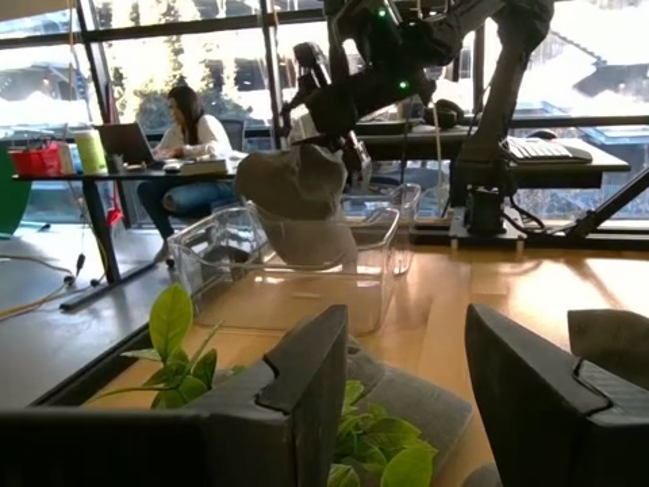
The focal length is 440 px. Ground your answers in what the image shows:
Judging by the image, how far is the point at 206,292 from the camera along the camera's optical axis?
533 mm

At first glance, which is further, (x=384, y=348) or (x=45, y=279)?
(x=45, y=279)

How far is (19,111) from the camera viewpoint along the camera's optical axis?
171.26 inches

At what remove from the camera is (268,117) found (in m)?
3.671

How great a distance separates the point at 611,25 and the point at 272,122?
2596 mm

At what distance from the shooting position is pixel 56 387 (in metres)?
0.417

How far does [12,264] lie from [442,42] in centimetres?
412.6

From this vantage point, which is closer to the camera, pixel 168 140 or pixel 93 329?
pixel 93 329

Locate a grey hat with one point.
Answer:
(299,203)

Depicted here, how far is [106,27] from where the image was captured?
3856mm

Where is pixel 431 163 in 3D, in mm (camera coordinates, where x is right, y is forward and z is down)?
(290, 1157, -217)

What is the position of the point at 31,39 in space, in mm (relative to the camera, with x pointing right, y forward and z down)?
(-2531, 4083, -1773)

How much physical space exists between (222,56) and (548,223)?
3465 mm

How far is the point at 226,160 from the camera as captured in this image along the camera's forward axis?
236.6 centimetres

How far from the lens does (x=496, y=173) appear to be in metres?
0.697

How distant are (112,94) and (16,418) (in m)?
4.589

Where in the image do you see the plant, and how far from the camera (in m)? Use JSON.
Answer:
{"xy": [177, 337], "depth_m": 0.175}

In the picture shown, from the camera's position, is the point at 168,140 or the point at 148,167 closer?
the point at 148,167

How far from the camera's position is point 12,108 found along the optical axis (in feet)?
14.296

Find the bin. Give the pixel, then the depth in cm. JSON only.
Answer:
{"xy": [380, 271], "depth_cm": 49.7}
